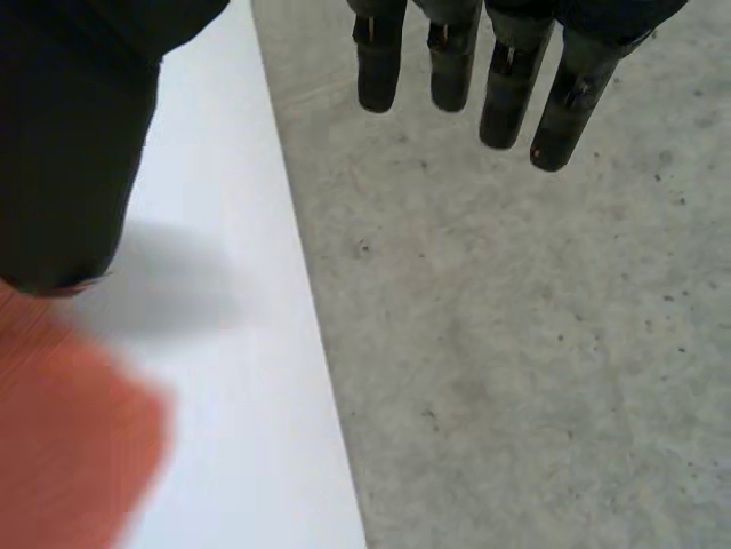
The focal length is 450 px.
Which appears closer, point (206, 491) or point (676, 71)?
point (206, 491)

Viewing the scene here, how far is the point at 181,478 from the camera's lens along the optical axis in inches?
10.60

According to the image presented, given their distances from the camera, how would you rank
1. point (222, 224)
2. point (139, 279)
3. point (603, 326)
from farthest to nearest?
1. point (603, 326)
2. point (222, 224)
3. point (139, 279)

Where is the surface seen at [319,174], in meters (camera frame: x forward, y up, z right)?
(0.557, 0.119, -0.052)

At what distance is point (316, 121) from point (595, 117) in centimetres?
31.5

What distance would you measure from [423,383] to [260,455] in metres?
0.21

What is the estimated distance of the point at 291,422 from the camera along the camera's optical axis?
0.42m

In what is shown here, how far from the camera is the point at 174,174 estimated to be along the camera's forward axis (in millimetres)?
337

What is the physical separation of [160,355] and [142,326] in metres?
0.02

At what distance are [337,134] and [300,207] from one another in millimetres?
100

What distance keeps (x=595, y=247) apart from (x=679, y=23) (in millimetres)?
237

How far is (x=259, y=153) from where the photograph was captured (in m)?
0.50

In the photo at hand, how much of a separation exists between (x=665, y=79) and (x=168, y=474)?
1.819 ft

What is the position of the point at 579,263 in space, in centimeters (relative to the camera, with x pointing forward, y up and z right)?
(46.5, 0.8, 22.6)

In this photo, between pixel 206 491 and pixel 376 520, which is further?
pixel 376 520

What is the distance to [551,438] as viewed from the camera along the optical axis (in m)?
0.47

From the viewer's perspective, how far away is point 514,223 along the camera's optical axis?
486 mm

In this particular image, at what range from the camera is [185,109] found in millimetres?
375

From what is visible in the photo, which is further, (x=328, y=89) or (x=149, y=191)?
(x=328, y=89)

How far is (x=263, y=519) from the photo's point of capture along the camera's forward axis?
1.106ft

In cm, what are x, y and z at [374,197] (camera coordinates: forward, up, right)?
(53.4, 8.7, 1.5)

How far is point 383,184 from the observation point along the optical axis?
531mm

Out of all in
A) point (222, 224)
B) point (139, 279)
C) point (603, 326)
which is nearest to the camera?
point (139, 279)
